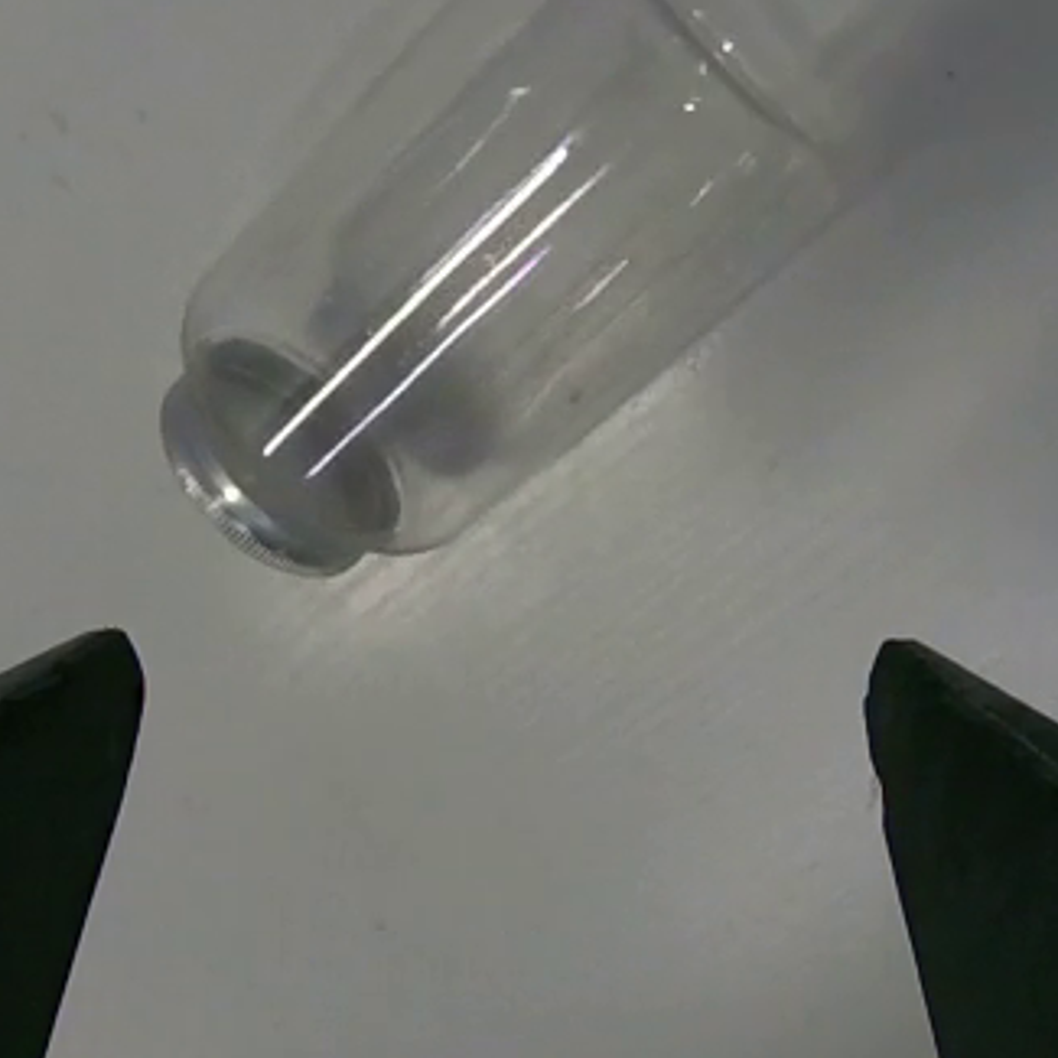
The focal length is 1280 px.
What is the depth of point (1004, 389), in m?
0.25
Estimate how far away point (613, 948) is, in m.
0.32
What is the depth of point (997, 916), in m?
0.11
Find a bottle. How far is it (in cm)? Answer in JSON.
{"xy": [594, 154], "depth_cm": 26.1}
